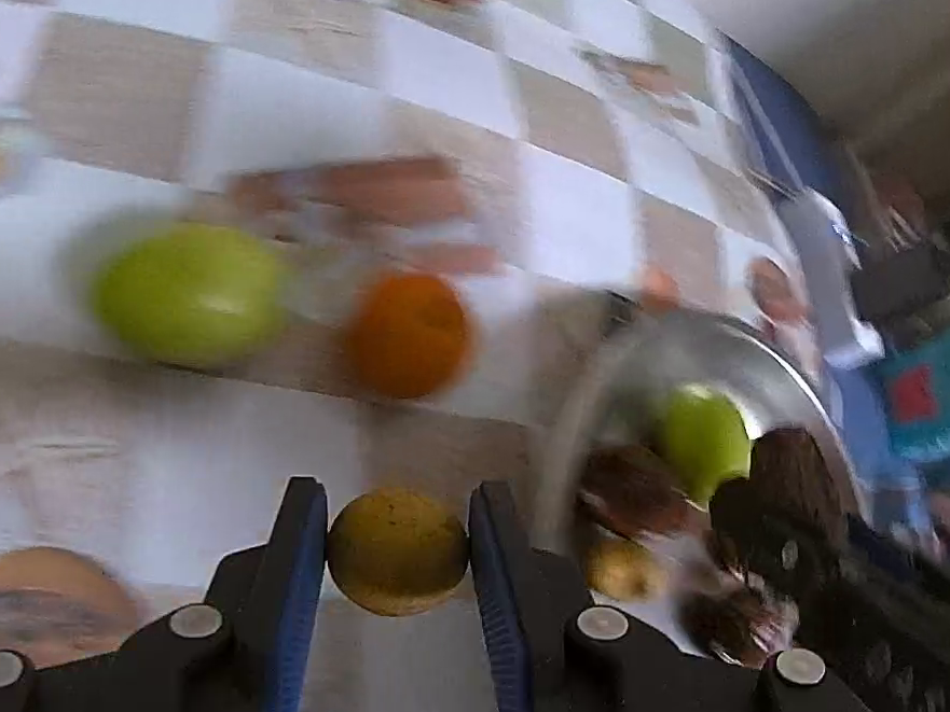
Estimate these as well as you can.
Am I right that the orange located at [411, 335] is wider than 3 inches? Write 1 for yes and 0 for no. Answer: 0
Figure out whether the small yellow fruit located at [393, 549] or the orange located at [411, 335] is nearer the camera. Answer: the small yellow fruit
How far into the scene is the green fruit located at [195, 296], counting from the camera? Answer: around 6.4 inches
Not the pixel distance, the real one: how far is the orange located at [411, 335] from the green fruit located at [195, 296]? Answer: around 2.5 inches
